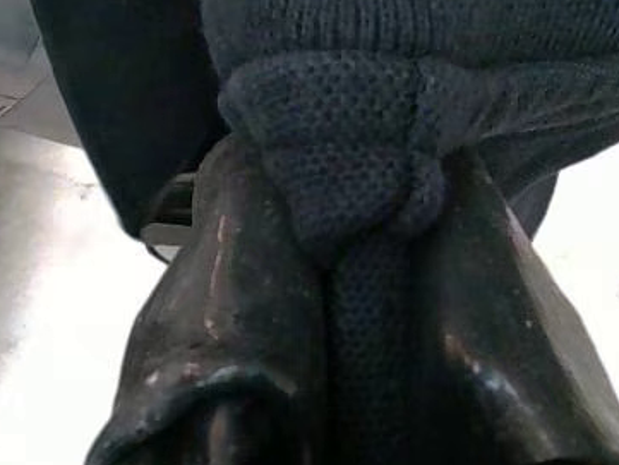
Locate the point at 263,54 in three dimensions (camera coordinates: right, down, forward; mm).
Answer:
(-4, -17, 67)

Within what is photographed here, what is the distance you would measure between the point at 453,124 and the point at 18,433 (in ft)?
2.782

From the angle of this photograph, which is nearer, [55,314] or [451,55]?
[451,55]

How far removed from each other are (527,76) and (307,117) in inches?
1.15

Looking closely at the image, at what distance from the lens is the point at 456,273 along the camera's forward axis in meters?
0.062

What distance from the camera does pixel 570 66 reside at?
0.268 ft

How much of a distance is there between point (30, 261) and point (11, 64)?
0.680 m

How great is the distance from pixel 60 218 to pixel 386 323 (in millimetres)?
865

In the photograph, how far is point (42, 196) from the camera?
34.73 inches

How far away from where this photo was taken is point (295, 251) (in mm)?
65

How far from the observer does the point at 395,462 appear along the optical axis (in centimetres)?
6.5

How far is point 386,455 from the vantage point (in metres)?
0.065

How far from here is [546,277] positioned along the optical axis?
0.067 meters

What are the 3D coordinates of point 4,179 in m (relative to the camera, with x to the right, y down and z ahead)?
(-0.390, -0.068, 0.895)

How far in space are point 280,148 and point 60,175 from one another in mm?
880

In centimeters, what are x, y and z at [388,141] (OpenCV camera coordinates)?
(0.7, -0.9, 6.5)

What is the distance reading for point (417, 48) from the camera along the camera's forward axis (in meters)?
0.067

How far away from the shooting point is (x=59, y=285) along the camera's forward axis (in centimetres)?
84.5

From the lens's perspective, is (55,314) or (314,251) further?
(55,314)

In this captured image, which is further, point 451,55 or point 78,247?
point 78,247
